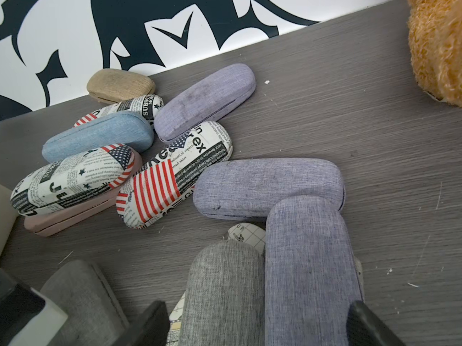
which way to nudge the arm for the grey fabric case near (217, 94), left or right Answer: left
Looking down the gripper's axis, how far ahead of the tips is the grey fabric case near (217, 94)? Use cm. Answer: 27.2 cm
